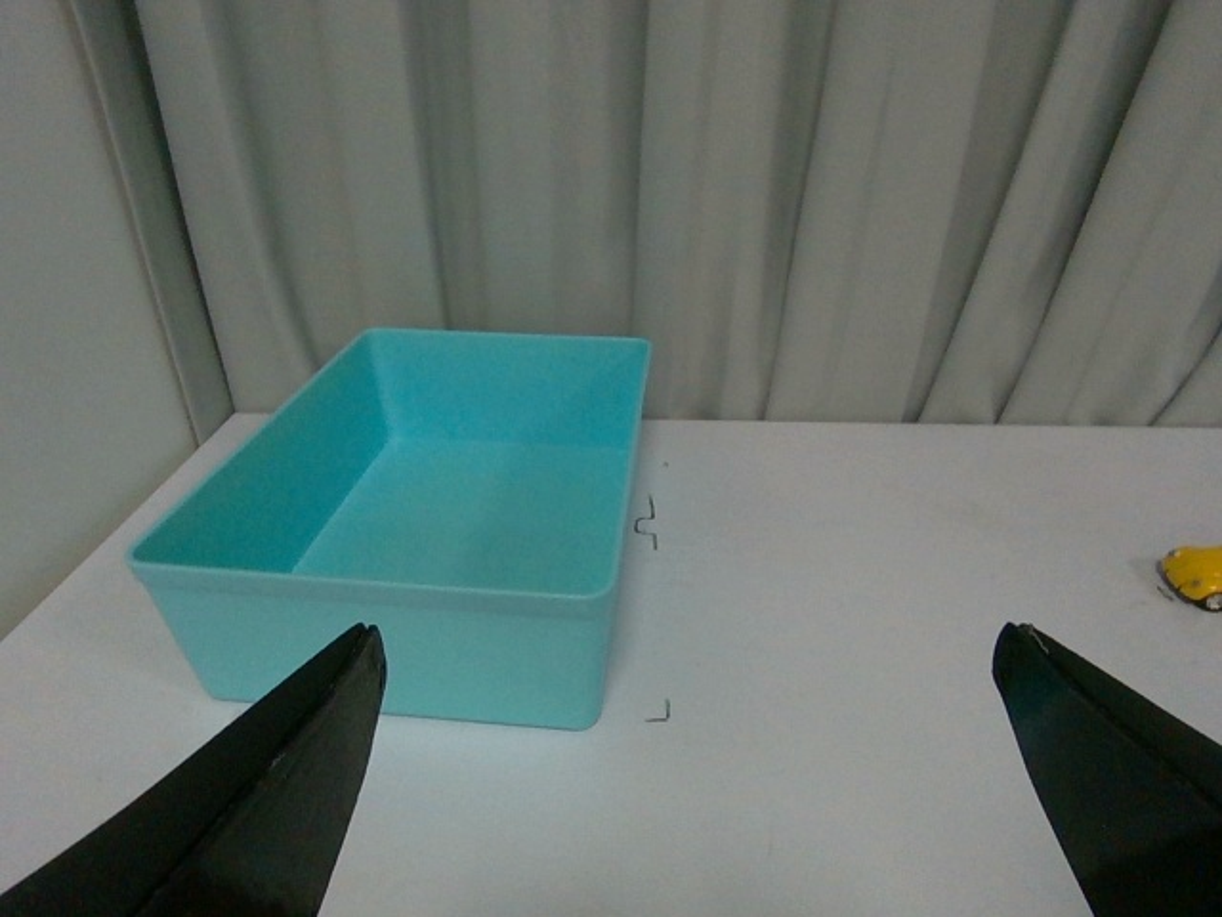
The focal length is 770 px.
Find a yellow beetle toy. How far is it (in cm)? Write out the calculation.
Position in the image: (1196, 572)
Endpoints: (1189, 547), (1189, 602)
Apparent size = 602 - 547 = 55 px
Physical size ~ 3.8 cm
Distance = focal length * physical size / apparent size = 770 * 3.8 / 55 = 53.2 cm
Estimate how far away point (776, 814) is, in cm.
36.2
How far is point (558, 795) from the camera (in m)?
0.37
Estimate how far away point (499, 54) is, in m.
0.52
